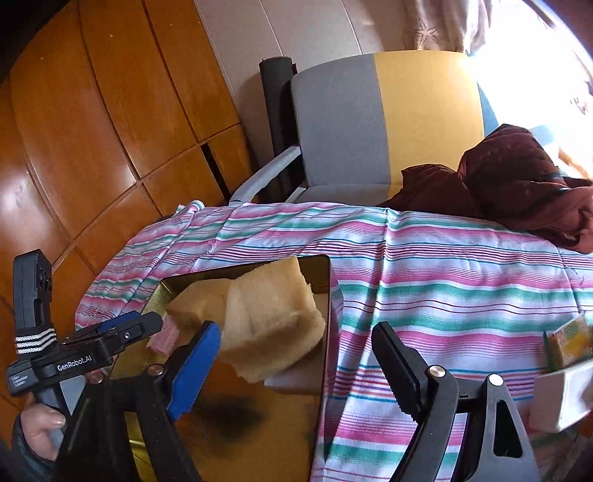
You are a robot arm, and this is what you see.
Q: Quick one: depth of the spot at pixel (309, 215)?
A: 0.400 meters.
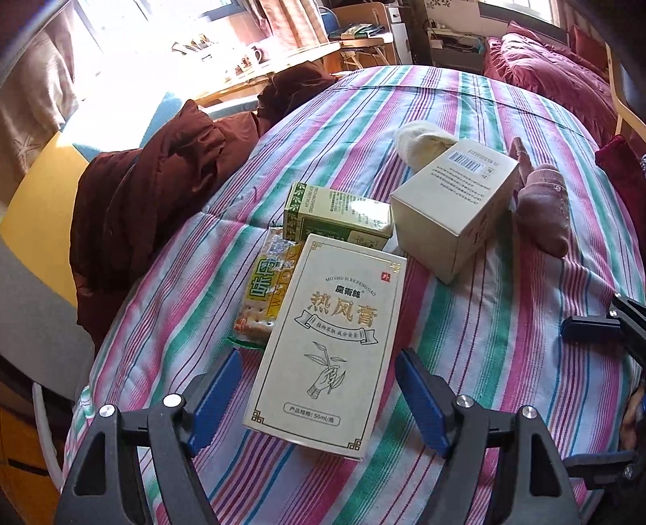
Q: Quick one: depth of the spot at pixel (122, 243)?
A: 0.218 meters.
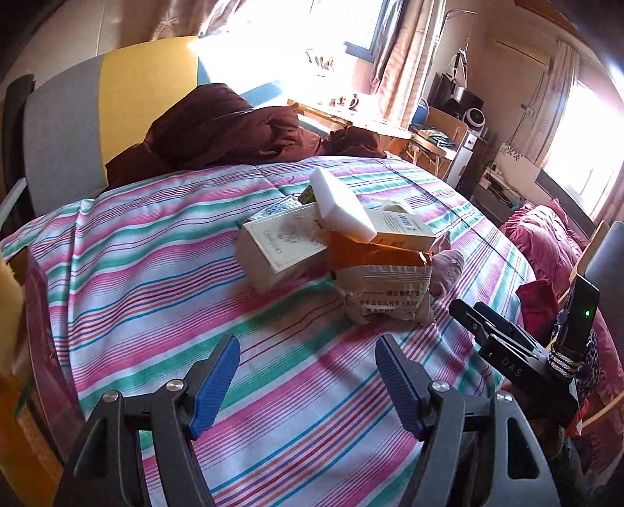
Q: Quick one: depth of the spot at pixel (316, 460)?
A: 0.128 meters.
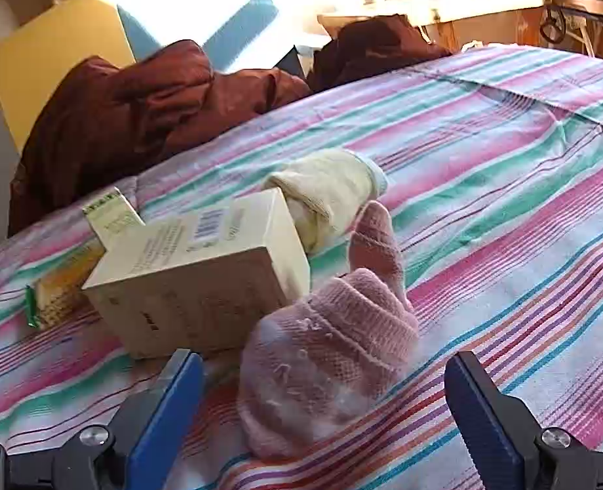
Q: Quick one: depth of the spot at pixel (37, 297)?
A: 0.253 meters.
